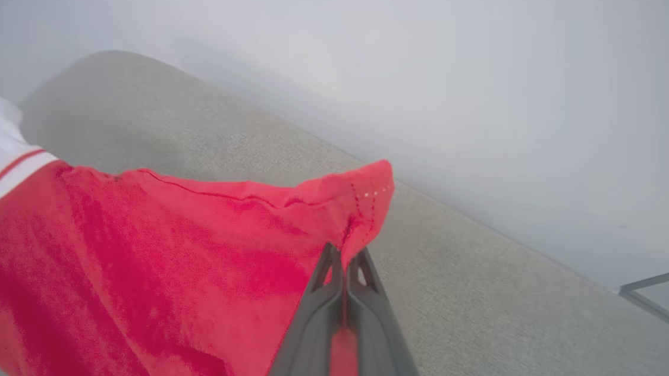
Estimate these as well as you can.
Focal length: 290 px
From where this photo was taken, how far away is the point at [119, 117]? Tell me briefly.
Looks like 0.402 meters.
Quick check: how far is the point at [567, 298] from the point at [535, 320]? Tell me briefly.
It's about 0.047 meters.
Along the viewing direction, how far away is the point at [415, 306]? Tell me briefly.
Approximately 0.275 meters.
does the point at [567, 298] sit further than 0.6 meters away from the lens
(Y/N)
N
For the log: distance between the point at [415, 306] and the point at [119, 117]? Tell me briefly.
I'd say 0.446 meters.
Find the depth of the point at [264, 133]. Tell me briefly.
Roughly 0.387 meters from the viewpoint.
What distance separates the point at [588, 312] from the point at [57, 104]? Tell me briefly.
The distance is about 0.723 meters.
